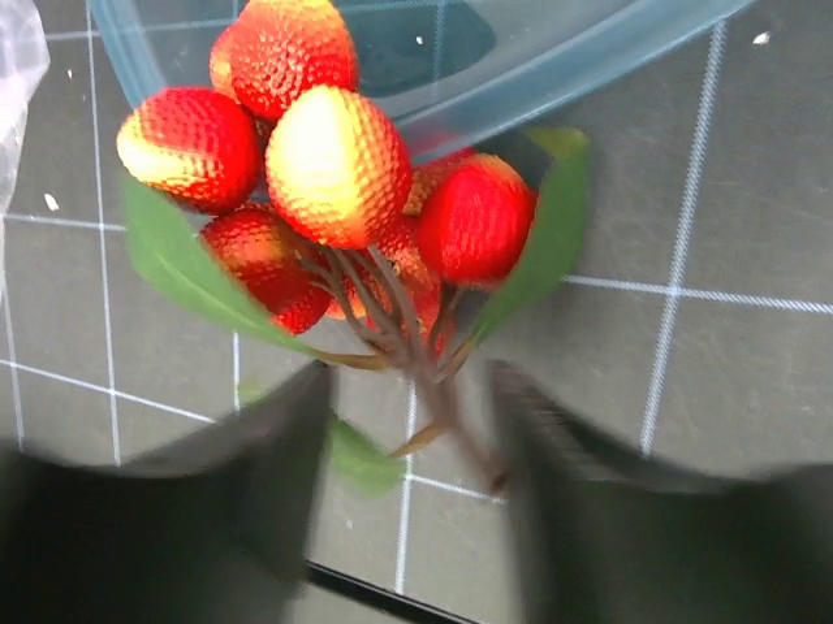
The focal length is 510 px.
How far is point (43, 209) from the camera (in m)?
0.329
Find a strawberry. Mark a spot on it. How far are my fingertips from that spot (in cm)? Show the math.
Where the fingertips would meet: pixel (408, 373), depth ≈ 14.9 cm
Strawberry: pixel (186, 143), depth ≈ 13.3 cm
Ahead = object depth − fingertip depth = 13.3 − 14.9 = -1.6 cm
Right of the fingertips ≈ -5.8 cm
Down from the fingertips ≈ -6.2 cm
Total distance = √(ahead² + right² + down²) = √((-1.6)² + (-5.8)² + (-6.2)²) = 8.6 cm
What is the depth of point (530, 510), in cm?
9.1
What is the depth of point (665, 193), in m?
0.191
